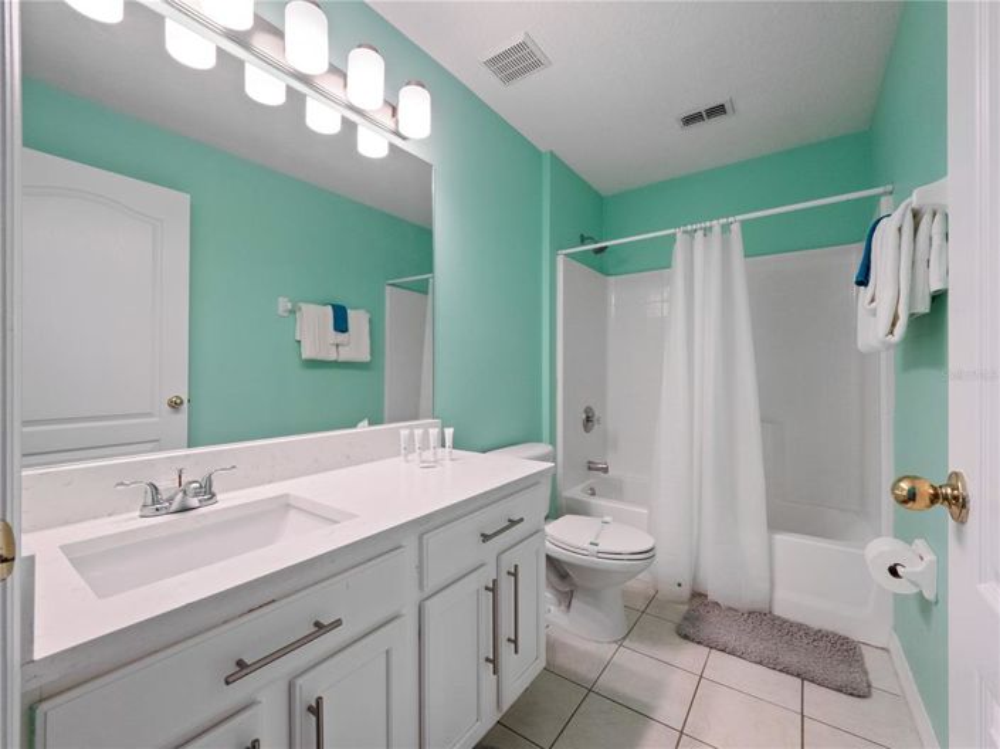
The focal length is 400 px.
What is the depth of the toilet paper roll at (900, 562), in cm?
122.1
